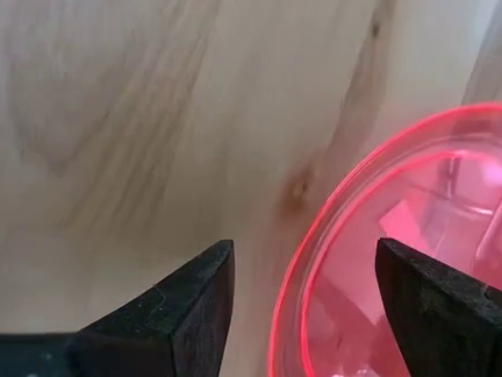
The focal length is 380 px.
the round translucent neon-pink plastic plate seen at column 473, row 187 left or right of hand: right
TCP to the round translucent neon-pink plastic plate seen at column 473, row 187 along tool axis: 0.04 m
